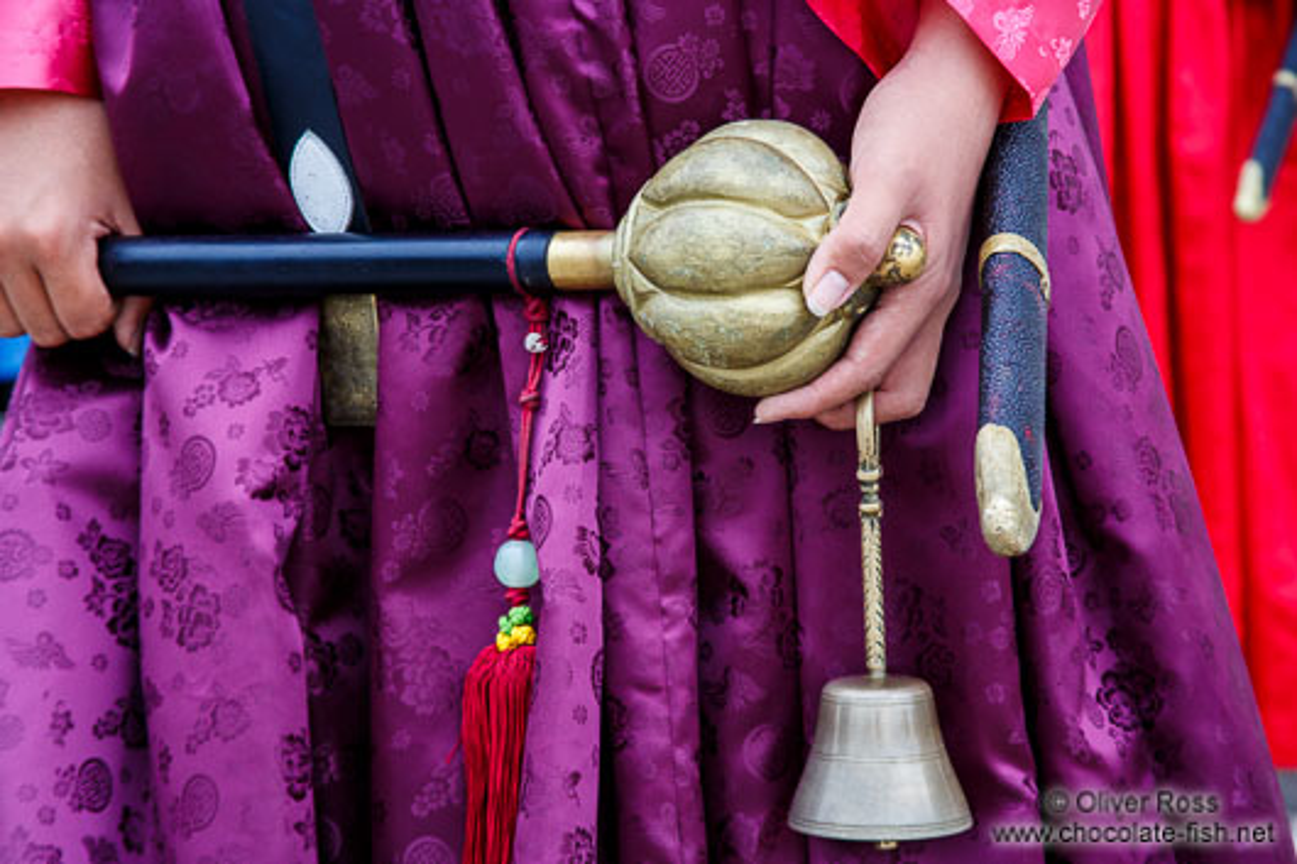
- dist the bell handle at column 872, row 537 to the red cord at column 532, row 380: 21.5 cm
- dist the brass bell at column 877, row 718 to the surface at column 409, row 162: 41.5 cm
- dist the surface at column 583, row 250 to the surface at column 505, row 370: 8.8 cm
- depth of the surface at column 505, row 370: 118.9 cm
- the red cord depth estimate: 117.3 cm
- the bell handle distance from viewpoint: 112.0 cm
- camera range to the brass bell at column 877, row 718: 110.3 cm
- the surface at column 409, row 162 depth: 118.9 cm
